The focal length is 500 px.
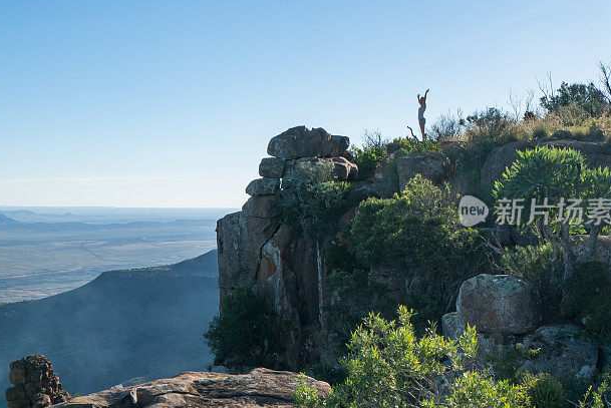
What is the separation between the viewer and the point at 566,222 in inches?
396

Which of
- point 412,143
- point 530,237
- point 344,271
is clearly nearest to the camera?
point 530,237

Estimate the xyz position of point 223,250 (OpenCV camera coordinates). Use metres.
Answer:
(-3.84, 2.16, 23.06)

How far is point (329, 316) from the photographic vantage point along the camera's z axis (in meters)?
17.7

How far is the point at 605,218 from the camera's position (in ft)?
32.9

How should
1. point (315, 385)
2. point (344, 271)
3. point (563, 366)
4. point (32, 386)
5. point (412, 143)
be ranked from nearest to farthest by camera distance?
point (315, 385) < point (563, 366) < point (32, 386) < point (344, 271) < point (412, 143)

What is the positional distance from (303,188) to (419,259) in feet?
25.0

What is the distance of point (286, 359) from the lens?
64.7 ft

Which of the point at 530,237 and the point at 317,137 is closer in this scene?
the point at 530,237

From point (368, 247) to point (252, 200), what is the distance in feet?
26.2

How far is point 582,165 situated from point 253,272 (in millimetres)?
14587

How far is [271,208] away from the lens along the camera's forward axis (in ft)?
71.0

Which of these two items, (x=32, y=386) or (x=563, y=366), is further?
(x=32, y=386)

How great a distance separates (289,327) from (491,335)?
35.6ft

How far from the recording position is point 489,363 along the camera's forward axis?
883 cm

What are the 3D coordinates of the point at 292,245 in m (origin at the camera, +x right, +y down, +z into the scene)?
(-0.55, 1.72, 20.82)

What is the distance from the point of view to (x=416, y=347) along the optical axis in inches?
185

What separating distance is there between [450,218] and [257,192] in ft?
30.7

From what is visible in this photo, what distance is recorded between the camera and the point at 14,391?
459 inches

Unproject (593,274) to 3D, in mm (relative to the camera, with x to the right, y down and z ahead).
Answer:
(5585, 1369, 9973)

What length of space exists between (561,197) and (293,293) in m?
12.4

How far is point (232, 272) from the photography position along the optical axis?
74.0ft
